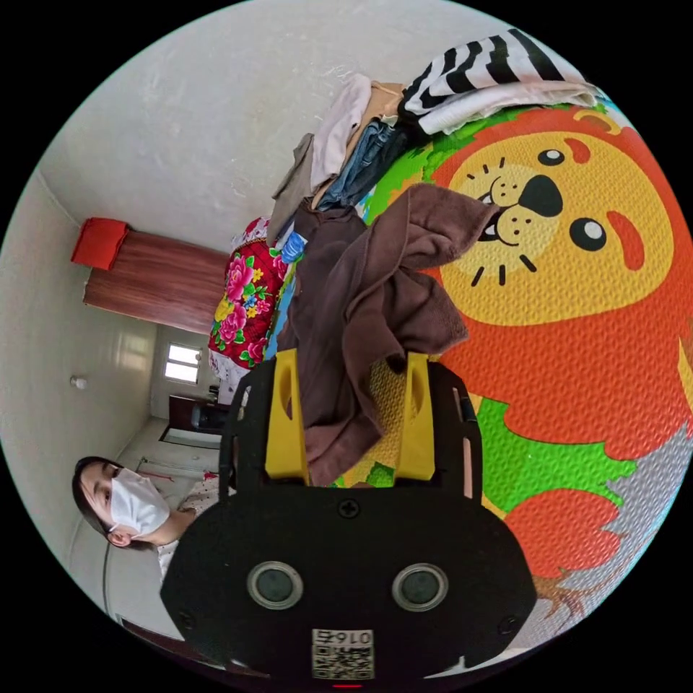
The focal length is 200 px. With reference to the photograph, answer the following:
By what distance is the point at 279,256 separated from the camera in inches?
40.43

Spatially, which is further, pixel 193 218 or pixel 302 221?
pixel 193 218

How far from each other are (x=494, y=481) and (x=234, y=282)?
1435mm

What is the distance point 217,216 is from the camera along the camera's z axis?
3.602 ft

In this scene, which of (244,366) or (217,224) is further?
(217,224)

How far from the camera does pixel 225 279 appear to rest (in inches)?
50.23

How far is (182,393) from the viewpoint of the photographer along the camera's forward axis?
407.9 centimetres

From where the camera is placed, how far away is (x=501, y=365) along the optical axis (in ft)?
0.44

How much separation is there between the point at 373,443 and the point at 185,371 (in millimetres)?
5837

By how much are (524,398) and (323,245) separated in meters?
0.56

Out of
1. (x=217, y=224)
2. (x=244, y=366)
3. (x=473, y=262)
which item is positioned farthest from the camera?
(x=217, y=224)

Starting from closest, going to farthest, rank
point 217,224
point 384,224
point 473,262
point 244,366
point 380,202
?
point 473,262, point 384,224, point 380,202, point 244,366, point 217,224

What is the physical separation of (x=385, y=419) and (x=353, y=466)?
0.307ft

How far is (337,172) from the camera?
372 millimetres

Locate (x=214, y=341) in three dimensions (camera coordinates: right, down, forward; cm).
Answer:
(-89.5, -6.5, 118.9)

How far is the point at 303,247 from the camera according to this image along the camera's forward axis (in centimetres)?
78.8

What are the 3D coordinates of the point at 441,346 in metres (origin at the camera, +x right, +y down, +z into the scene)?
(0.090, -0.005, 0.183)

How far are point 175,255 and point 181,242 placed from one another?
0.468 ft

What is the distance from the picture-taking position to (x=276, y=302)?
1044 millimetres

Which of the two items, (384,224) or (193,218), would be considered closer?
(384,224)

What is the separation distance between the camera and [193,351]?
14.318 feet

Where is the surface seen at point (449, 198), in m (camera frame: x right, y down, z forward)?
(0.116, -0.174, 0.174)

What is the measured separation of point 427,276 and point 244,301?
1.12 metres
